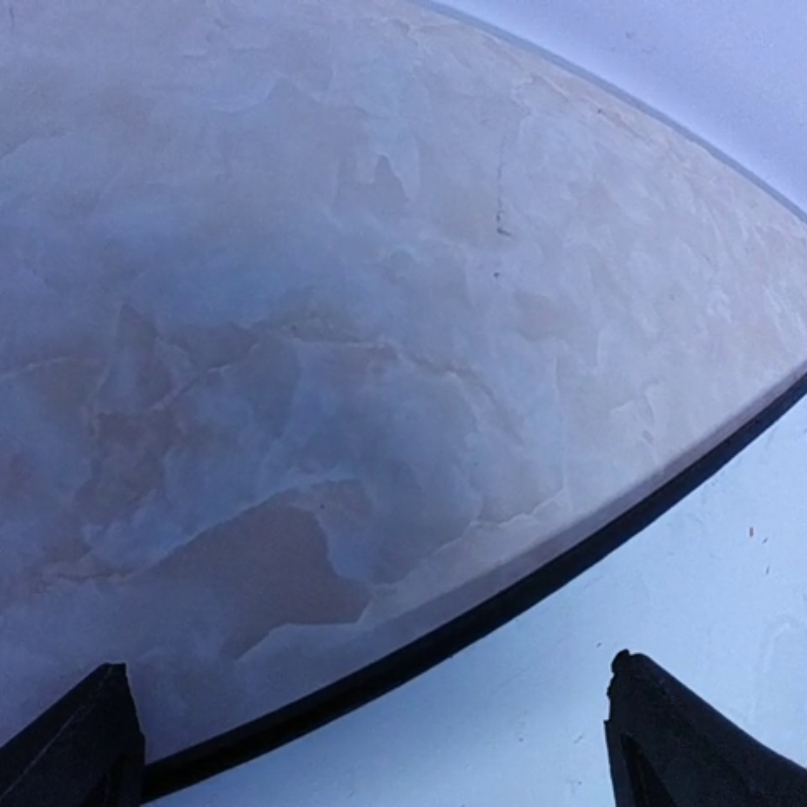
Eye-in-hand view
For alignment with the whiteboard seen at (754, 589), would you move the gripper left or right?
right
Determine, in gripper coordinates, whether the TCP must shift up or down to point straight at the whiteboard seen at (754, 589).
down
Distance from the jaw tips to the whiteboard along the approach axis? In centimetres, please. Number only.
5.9
